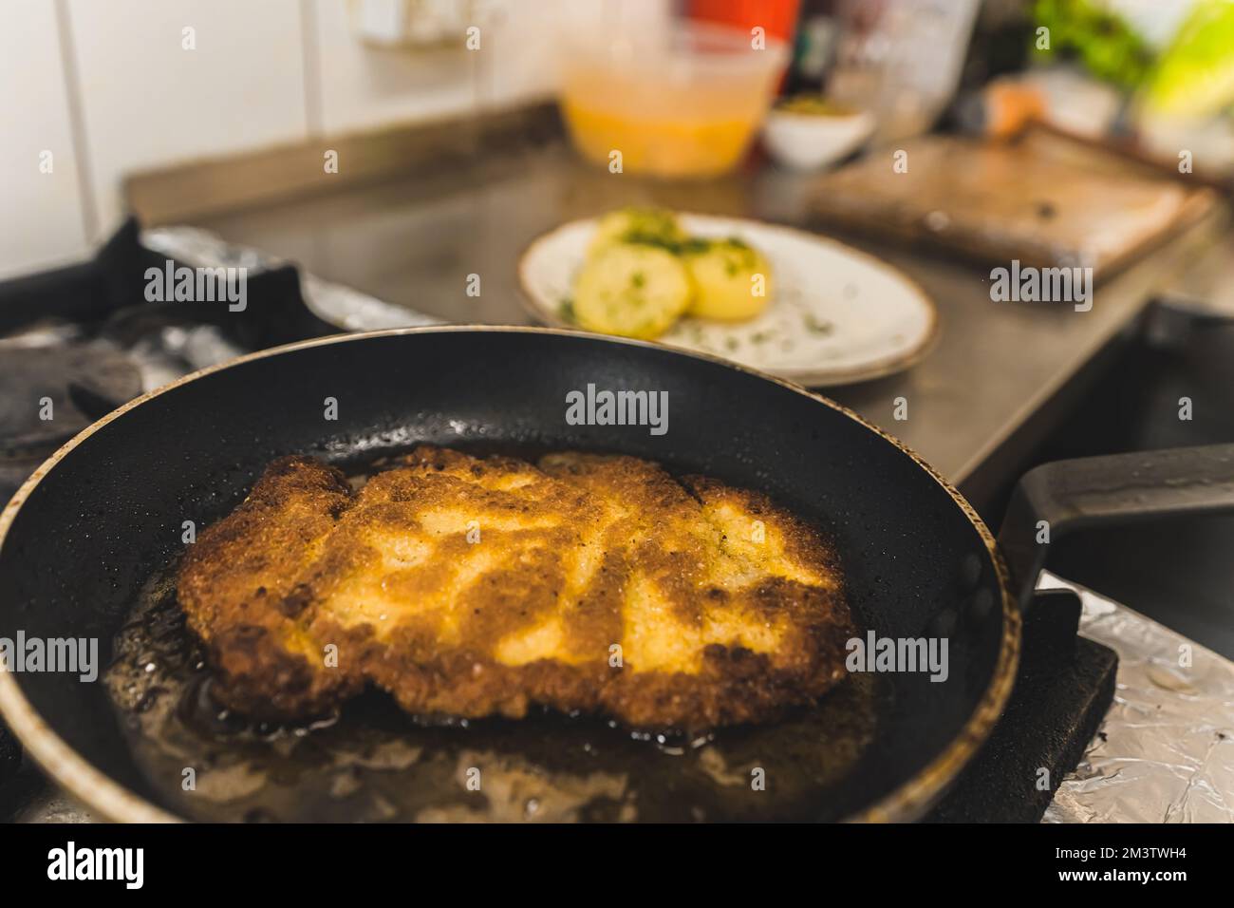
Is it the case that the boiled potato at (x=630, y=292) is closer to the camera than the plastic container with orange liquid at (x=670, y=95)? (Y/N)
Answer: Y
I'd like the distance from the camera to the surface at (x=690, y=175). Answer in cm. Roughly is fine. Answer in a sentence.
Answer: The camera sees the surface at (x=690, y=175) at a depth of 114 centimeters.
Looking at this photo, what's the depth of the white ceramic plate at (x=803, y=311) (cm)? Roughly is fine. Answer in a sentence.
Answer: Looking through the camera, the white ceramic plate at (x=803, y=311) is about 88 centimeters away.
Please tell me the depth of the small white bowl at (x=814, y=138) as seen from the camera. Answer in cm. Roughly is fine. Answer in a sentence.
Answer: The distance from the camera to the small white bowl at (x=814, y=138) is 117 centimeters.
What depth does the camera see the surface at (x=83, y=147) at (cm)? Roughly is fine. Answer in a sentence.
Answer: Measured from the camera, the surface at (x=83, y=147) is 87 centimeters away.
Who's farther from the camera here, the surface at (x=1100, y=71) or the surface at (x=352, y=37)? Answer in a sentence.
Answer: Between the surface at (x=1100, y=71) and the surface at (x=352, y=37), the more distant from the lens is the surface at (x=1100, y=71).
